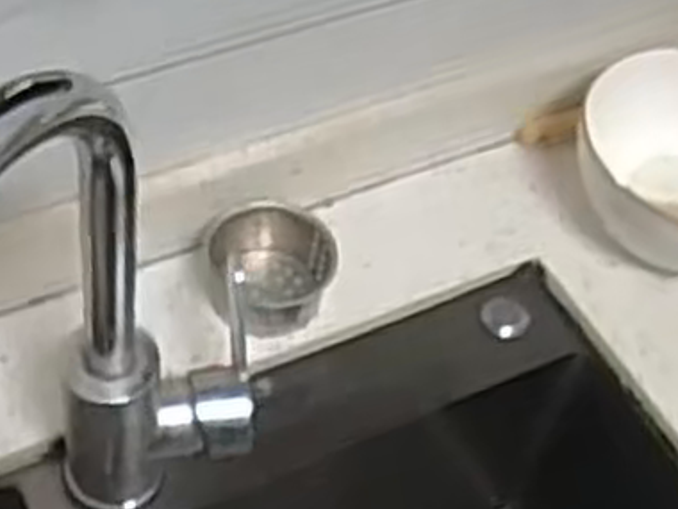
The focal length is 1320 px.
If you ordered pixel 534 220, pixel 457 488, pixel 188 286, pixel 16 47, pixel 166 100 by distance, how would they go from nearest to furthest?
pixel 16 47, pixel 166 100, pixel 188 286, pixel 534 220, pixel 457 488

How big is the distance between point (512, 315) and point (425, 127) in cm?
12.9

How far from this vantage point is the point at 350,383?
2.588ft

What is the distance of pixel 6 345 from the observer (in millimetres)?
735

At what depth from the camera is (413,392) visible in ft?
2.622

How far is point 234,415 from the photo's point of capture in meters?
0.662

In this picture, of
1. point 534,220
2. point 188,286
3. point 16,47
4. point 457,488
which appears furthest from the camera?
point 457,488

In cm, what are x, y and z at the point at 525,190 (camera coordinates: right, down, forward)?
(11.9, -4.1, 85.4)

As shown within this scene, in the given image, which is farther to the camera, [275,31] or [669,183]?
[669,183]

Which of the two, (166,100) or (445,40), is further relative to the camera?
(445,40)

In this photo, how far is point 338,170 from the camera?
81.3 centimetres

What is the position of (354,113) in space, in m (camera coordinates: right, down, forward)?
(0.009, -0.084, 0.793)

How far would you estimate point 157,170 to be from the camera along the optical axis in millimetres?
718

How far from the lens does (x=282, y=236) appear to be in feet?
2.579

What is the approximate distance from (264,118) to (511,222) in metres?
0.181

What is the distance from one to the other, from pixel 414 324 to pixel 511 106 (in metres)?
0.170

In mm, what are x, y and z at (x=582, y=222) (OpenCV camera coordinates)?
(152, -20, 841)

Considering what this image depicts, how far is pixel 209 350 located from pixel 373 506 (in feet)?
0.756

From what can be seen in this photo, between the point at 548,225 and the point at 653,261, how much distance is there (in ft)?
0.234

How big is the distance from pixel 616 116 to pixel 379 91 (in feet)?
0.501

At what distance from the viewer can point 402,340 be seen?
31.40 inches

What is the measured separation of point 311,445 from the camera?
78.0 centimetres
